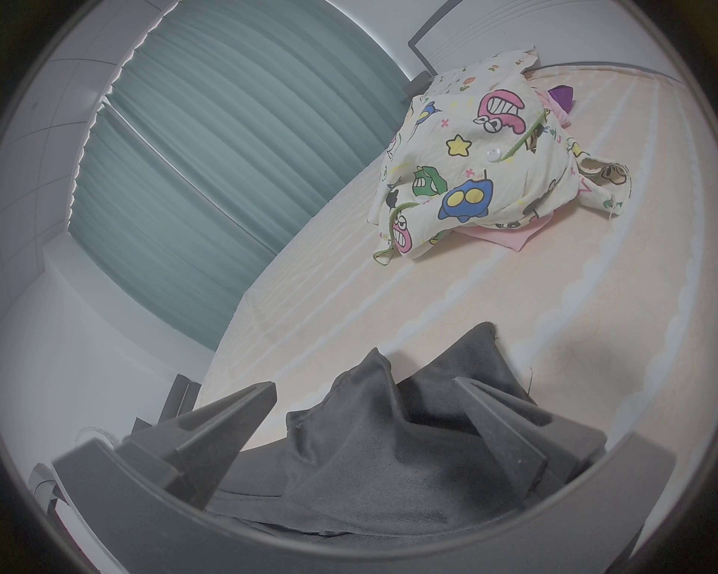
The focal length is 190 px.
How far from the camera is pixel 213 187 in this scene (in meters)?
1.14

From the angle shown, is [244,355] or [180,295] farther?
[180,295]

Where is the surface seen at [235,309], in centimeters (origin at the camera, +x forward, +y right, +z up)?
(175.1, -125.4, -22.4)

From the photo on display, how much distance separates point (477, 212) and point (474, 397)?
0.13 m

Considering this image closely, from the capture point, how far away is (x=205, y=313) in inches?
66.63

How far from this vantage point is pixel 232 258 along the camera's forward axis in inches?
58.00

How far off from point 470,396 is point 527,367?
59mm

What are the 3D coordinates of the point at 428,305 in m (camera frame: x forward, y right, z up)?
(0.176, 0.065, -0.017)

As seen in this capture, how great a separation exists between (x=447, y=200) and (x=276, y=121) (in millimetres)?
1514

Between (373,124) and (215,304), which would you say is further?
(215,304)

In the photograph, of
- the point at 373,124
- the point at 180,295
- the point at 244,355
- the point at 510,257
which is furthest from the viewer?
the point at 180,295

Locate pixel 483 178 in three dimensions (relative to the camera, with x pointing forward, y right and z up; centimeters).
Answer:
(11.5, 9.1, 8.0)

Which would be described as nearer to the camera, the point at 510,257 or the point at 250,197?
the point at 510,257

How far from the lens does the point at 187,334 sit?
1765 mm

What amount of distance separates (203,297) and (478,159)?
2.21 meters

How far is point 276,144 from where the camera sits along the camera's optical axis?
3.607 ft

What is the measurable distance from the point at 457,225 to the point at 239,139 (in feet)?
5.24

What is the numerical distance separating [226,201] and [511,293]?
5.581 feet

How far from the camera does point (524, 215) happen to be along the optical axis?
0.382 ft

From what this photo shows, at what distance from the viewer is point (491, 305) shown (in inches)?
5.21

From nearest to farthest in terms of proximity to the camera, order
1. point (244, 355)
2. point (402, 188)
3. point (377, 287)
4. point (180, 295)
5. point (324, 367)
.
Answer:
point (402, 188) < point (324, 367) < point (377, 287) < point (244, 355) < point (180, 295)

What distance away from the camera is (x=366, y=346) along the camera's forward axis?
0.656 ft

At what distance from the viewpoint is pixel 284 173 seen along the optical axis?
4.009 feet
